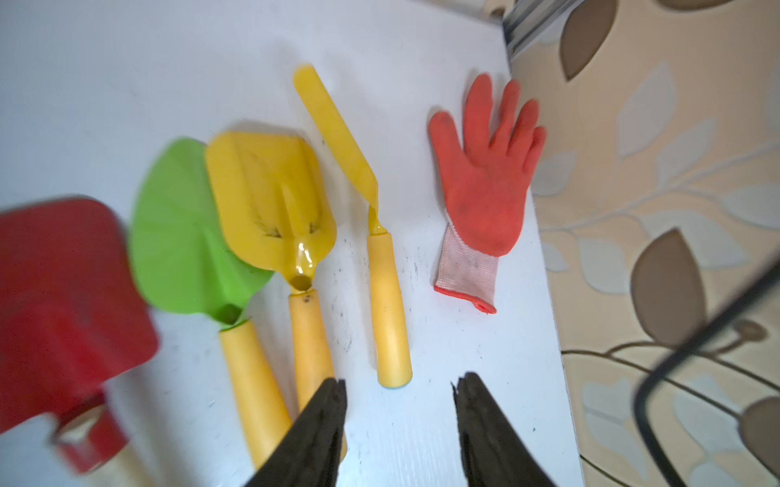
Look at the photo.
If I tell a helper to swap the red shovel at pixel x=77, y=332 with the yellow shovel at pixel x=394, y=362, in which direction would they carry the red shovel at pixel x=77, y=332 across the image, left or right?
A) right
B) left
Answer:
A
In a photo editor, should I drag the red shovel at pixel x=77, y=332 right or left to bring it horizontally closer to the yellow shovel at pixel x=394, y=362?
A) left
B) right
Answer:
B
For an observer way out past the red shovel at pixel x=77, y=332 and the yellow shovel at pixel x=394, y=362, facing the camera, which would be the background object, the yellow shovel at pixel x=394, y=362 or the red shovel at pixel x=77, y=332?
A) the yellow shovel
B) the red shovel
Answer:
B
